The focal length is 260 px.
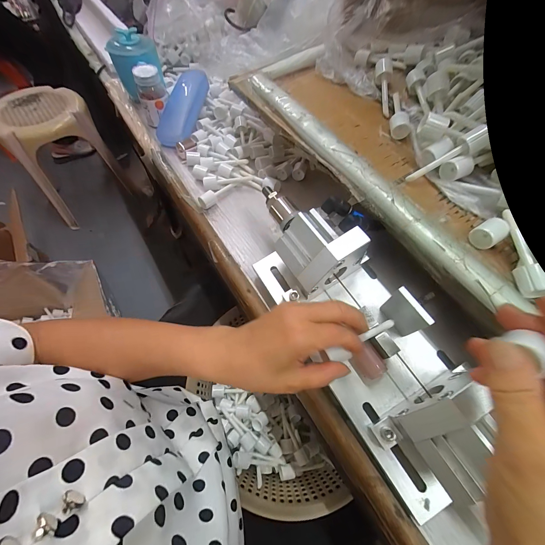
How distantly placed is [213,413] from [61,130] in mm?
1171

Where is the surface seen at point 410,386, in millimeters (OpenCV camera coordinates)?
(131, 109, 252)

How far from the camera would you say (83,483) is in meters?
0.14

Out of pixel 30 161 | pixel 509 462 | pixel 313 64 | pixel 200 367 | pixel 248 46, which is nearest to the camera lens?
pixel 509 462

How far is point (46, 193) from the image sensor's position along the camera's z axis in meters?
1.12

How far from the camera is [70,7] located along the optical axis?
815mm

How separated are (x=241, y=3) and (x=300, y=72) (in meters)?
0.28

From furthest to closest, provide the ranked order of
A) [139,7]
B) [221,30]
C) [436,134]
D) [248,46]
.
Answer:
[139,7]
[221,30]
[248,46]
[436,134]

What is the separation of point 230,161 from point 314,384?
0.36m

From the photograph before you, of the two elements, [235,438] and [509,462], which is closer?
[509,462]

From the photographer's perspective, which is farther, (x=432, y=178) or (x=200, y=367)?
(x=432, y=178)

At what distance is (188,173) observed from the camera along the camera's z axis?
43.0 centimetres

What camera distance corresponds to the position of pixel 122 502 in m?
0.14

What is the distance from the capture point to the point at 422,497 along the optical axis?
220mm

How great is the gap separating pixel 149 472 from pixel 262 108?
0.40 metres

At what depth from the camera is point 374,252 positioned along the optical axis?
0.31m

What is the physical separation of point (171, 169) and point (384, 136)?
1.028 ft

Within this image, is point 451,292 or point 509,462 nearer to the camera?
point 509,462

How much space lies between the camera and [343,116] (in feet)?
1.08

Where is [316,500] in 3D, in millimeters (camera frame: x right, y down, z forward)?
(59, 308, 357)

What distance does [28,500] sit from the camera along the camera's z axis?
0.12 meters

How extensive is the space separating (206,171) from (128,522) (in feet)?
1.28

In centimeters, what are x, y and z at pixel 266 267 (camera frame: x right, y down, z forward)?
(-0.7, -0.5, 31.6)
